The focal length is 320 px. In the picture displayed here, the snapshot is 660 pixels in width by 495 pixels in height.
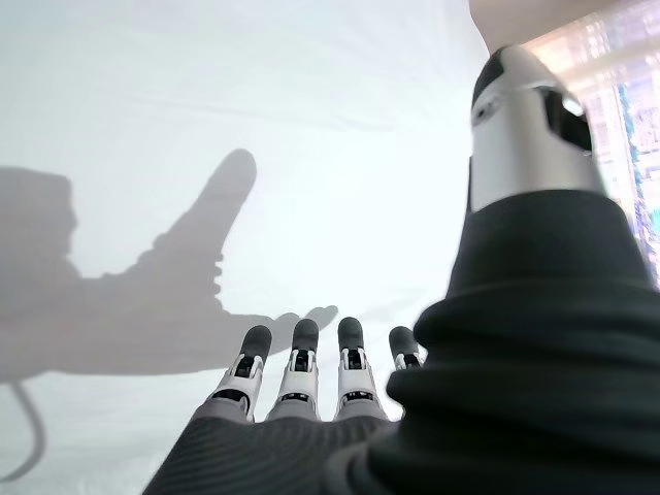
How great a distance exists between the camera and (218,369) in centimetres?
19.1
